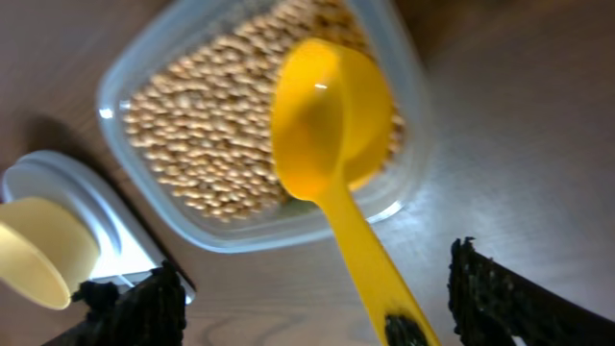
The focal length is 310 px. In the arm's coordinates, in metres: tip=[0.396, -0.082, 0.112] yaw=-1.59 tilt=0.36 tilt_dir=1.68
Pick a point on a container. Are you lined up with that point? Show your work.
Container: at (293, 225)
Where the gripper would land: (353, 184)
Gap right in the picture ~ -0.028 m
Gap up in the picture ~ -0.025 m
Picture right, in the arm's axes = (cos(yaw), sin(yaw)) = (cos(-1.59), sin(-1.59)) = (-0.019, -1.000)
Picture up, in the arm's axes = (-sin(yaw), cos(yaw)) = (1.000, -0.019)
Move = gap right * picture right + gap up * picture up = -0.028 * (-0.019, -1.000) + (-0.025) * (1.000, -0.019) = (-0.024, 0.028) m
Target = tip + move = (0.396, -0.082) + (-0.024, 0.028) = (0.372, -0.054) m
Distance to move = sqrt((-0.024)**2 + 0.028**2) = 0.037 m
Lined up (within 0.02 m)? 0.037 >= 0.02, so no
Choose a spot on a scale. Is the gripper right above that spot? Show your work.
Scale: at (50, 177)
Where the gripper would land: (353, 184)
Gap right in the picture ~ -0.289 m
Gap up in the picture ~ -0.064 m, ignoring height (the point only appears above the landing spot because of the viewpoint)
Picture right, in the arm's axes = (cos(yaw), sin(yaw)) = (cos(-1.59), sin(-1.59)) = (-0.019, -1.000)
Picture up, in the arm's axes = (-sin(yaw), cos(yaw)) = (1.000, -0.019)
Move = gap right * picture right + gap up * picture up = -0.289 * (-0.019, -1.000) + (-0.064) * (1.000, -0.019) = (-0.059, 0.290) m
Target = tip + move = (0.396, -0.082) + (-0.059, 0.290) = (0.337, 0.208) m
Distance to move = sqrt((-0.059)**2 + 0.290**2) = 0.296 m
Lined up (within 0.02 m)? 0.296 >= 0.02, so no
